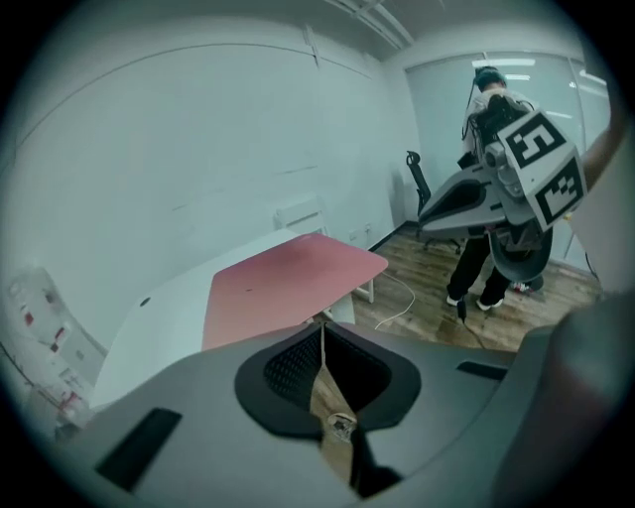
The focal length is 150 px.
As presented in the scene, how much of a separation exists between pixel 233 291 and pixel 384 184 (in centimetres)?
181.9

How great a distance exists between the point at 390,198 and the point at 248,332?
198.9 cm

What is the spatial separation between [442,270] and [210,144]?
2.002 meters

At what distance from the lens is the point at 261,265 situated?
452 mm

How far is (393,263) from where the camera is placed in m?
1.459

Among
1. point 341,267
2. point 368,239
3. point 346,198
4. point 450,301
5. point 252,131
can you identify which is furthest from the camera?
point 368,239

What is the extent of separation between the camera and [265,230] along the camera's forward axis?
92.8cm

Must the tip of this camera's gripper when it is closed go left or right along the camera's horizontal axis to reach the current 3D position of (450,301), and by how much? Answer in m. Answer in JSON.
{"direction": "right", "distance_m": 0.983}

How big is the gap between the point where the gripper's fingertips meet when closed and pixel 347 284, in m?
0.200

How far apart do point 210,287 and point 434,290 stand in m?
1.440

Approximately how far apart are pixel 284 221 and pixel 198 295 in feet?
2.144

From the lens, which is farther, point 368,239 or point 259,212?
point 368,239

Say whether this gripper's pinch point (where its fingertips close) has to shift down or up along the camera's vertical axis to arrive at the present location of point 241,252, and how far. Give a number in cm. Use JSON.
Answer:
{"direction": "up", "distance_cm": 5.2}

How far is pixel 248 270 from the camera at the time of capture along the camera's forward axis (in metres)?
0.440

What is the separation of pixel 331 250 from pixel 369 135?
1.521 metres

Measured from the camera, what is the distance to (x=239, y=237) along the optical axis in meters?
0.838

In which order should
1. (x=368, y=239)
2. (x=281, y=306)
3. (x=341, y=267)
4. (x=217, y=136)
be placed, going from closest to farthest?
1. (x=281, y=306)
2. (x=341, y=267)
3. (x=217, y=136)
4. (x=368, y=239)

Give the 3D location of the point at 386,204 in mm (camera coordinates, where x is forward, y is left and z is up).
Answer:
(1699, -828, 582)

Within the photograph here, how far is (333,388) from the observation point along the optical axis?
0.642 metres

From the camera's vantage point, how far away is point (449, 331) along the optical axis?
0.711 metres

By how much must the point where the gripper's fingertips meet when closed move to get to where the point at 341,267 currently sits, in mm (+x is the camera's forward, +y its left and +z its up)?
(250, -48, 16)

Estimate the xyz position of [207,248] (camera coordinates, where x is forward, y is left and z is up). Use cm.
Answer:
(73.6, 62.8, 2.1)

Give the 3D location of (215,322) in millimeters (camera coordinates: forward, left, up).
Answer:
(261, 216, -149)

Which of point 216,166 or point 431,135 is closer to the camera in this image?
point 216,166

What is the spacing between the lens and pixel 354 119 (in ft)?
3.628

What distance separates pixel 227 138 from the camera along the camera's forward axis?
640 millimetres
